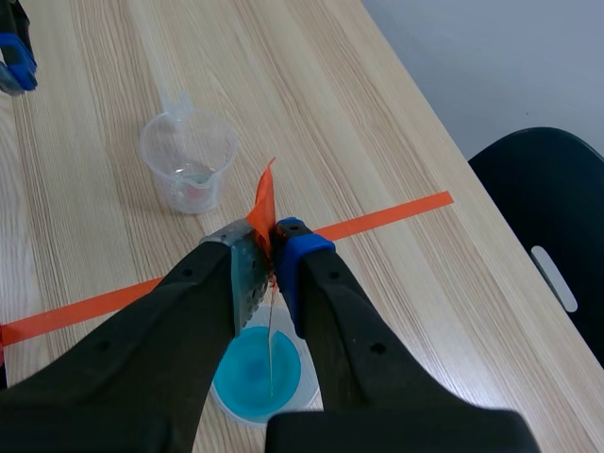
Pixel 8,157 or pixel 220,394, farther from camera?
pixel 8,157
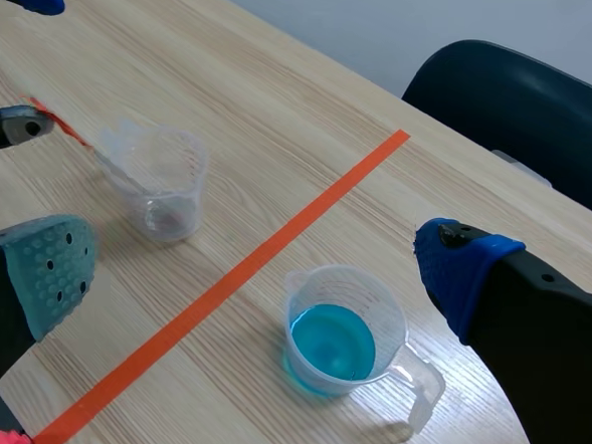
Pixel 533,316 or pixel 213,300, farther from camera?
pixel 213,300
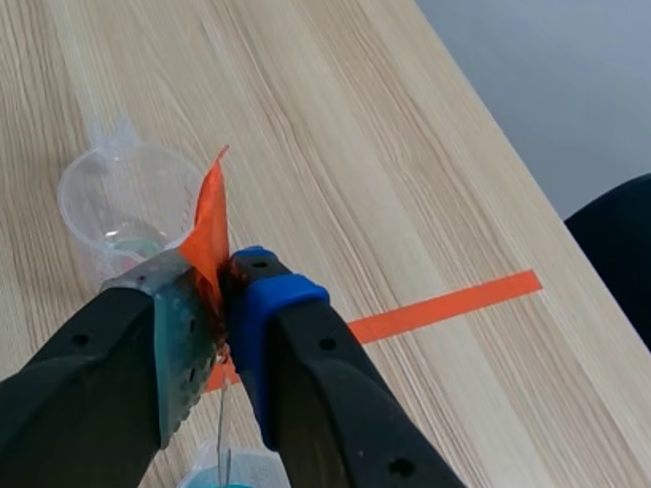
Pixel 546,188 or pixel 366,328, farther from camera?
pixel 546,188
